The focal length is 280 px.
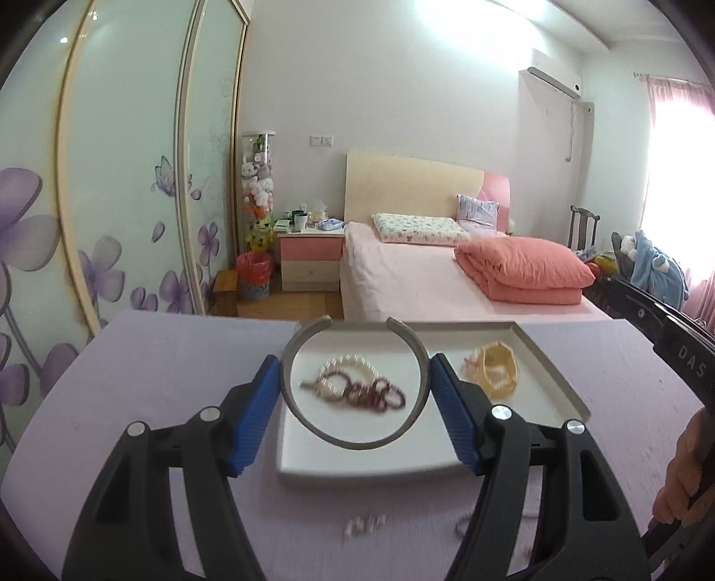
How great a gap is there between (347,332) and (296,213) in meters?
1.75

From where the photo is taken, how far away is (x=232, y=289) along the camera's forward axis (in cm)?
153.9

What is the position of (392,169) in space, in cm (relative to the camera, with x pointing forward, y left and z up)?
(196.2, -27.5, 94.4)

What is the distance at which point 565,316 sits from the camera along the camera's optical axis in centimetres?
107.3

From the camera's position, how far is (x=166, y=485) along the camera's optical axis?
2.04 inches

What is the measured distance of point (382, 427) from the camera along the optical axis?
245mm

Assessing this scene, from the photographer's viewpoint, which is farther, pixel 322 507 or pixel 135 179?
pixel 135 179

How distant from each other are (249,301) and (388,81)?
6.546 ft

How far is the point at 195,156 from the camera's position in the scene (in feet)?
3.91

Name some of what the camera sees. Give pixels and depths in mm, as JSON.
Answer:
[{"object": "tray", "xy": [554, 379], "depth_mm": 272}]

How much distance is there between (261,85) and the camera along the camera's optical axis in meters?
1.59

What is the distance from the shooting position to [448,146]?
1.97 m

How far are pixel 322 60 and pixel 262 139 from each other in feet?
2.70

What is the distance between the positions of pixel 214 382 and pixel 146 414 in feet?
0.31

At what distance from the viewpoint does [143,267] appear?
885mm

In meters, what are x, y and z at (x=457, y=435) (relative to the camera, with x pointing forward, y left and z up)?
(0.077, -0.033, -0.047)

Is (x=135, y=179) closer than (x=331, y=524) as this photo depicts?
No

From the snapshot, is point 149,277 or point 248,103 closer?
point 149,277
